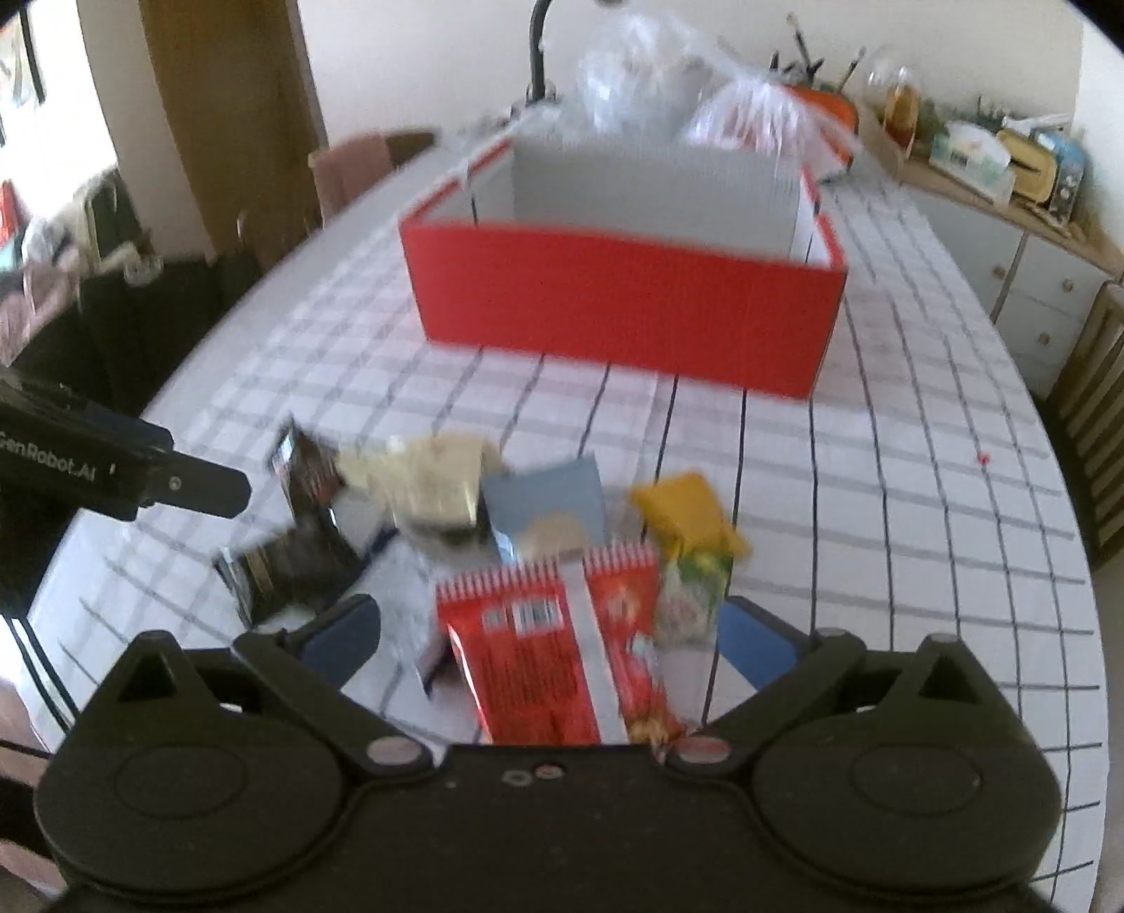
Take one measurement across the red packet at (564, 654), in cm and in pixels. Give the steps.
Real span ≈ 7.7 cm
Edge pixels: (462, 669), (653, 642)
Span in the image = √((653 - 462)² + (669 - 642)²) = 193 px
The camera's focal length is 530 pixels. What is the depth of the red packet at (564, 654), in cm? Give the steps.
Distance from the camera = focal length · real span / span in the image = 530 · 7.7 / 193 = 21.1 cm
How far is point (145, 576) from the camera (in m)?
0.265
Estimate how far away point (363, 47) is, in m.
0.855
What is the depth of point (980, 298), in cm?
68.5
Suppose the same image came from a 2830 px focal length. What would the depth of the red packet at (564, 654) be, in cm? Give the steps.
Distance from the camera = focal length · real span / span in the image = 2830 · 7.7 / 193 = 112.9 cm
